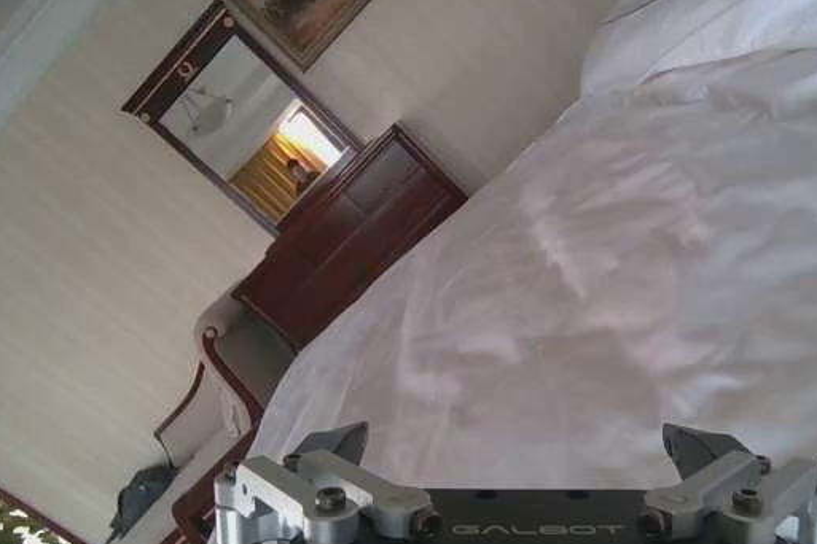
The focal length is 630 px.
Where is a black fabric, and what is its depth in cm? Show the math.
Location: (148, 485)
Edge pixels: (110, 527), (165, 465)
Size in pixels = √((165 − 110)² + (527 − 465)²) = 83 px
Actual size ≈ 47.3 cm
Depth = focal length × actual size ÷ size in pixels = 630 × 47.3 ÷ 83 = 359.0 cm
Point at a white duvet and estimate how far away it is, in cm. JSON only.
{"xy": [746, 244], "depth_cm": 46.1}
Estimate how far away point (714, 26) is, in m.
0.768
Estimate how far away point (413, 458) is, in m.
0.624
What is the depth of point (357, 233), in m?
3.015
